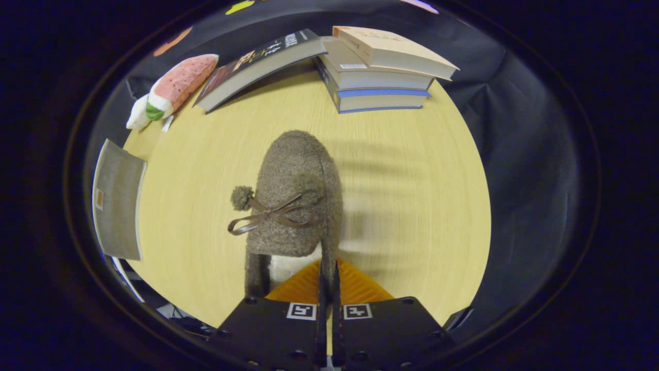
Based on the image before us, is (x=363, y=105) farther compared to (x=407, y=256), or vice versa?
(x=363, y=105)

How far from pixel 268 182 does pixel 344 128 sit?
0.147m

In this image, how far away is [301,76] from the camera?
0.848ft

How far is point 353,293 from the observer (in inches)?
3.24

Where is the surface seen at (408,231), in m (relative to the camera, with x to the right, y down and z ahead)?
(0.087, 0.058, 0.178)

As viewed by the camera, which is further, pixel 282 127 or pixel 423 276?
pixel 282 127

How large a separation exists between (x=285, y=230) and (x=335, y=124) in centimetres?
18.3

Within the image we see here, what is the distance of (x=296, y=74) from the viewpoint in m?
0.261

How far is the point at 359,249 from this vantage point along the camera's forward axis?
168 millimetres

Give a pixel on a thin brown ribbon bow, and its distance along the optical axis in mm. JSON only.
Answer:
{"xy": [267, 216], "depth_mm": 107}

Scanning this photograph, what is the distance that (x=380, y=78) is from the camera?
0.574 ft

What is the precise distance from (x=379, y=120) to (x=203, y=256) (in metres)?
0.342

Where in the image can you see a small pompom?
(242, 197)

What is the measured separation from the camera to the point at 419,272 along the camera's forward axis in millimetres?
157

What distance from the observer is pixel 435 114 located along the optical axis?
0.245 metres

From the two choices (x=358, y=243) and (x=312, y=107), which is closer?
(x=358, y=243)

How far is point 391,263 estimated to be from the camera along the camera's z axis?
16.3 cm

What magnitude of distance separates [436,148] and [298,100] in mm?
241

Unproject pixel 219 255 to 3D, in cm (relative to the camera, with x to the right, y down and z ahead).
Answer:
(-14.5, 9.7, 15.5)
